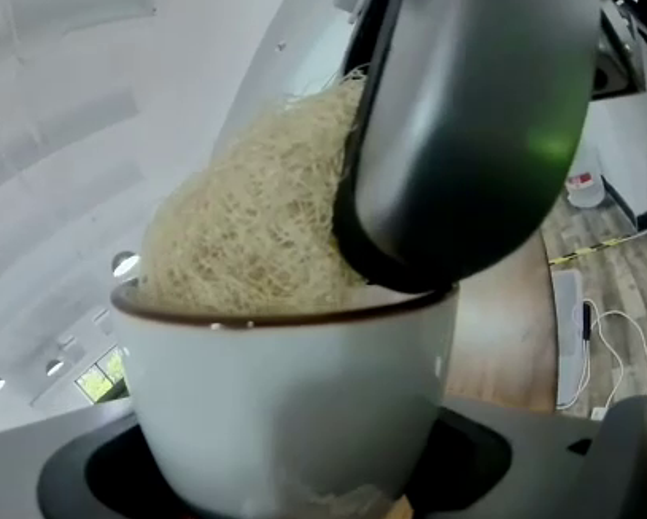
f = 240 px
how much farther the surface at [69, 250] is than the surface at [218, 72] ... 1.01 m.
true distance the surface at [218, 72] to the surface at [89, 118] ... 1.92 m.
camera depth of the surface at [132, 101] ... 2.24 m.
